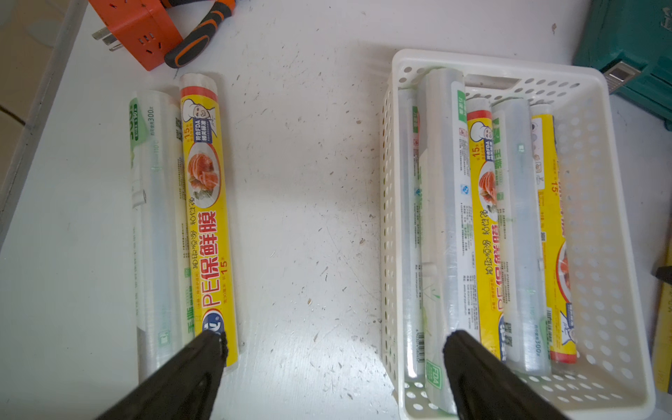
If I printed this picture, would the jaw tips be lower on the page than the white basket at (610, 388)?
No.
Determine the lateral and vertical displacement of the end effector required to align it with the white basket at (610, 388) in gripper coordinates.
0.282 metres to the right and 0.174 metres down.
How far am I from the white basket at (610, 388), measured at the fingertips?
Roughly 0.340 metres.
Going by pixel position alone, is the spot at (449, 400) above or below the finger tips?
Below.
